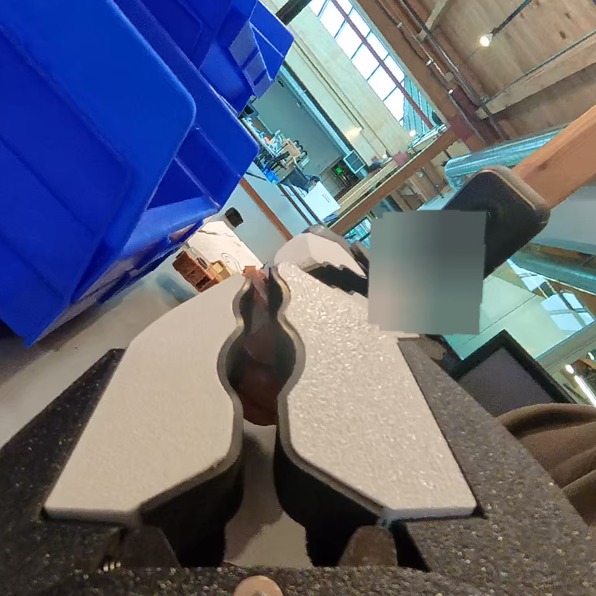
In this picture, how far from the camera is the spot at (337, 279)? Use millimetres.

197mm.

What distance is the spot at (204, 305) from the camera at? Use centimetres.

10.6cm.

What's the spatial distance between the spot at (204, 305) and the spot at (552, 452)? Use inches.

14.7in.

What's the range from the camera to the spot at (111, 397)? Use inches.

3.1in.

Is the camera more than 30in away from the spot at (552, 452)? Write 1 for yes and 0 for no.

0

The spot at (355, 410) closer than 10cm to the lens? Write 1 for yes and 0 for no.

1

